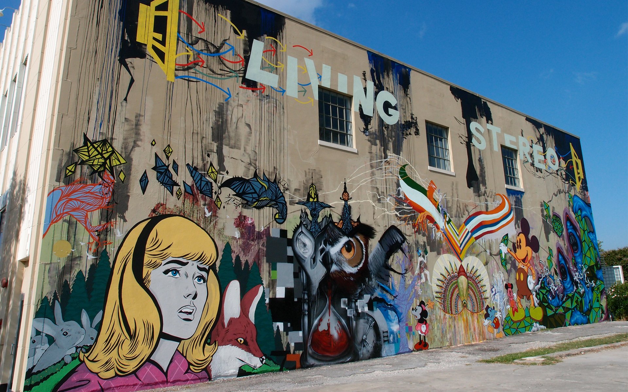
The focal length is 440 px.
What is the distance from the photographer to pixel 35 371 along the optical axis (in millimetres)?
6992

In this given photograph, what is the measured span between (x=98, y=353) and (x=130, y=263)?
1617 millimetres

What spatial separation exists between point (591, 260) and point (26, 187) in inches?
845

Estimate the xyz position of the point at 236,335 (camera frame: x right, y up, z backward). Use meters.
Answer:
(-1.61, -2.91, -9.12)

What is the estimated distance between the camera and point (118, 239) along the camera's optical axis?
8.13 metres

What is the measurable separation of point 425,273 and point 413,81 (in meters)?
6.26

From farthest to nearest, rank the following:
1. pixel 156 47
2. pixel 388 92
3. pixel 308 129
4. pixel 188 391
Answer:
pixel 388 92 → pixel 308 129 → pixel 156 47 → pixel 188 391

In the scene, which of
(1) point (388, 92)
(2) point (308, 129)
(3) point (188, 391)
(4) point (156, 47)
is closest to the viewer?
(3) point (188, 391)

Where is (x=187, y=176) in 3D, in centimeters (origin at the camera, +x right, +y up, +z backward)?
(-264, 41, -917)

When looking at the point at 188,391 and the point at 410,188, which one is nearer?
the point at 188,391

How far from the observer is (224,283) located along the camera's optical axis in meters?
9.16

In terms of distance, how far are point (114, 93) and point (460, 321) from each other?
11.5m

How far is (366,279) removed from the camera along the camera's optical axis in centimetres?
1165

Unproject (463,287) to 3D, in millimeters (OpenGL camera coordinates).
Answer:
(4784, -2922, -14023)

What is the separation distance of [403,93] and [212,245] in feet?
26.7

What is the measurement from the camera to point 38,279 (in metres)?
7.24

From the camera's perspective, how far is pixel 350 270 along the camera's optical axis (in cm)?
1137

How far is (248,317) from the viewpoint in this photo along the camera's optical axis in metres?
9.35

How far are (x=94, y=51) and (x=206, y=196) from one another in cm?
357

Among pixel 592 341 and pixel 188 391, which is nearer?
pixel 188 391

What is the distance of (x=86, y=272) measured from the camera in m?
7.70

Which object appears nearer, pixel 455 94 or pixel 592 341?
pixel 592 341

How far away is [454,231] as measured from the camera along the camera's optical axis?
14250mm
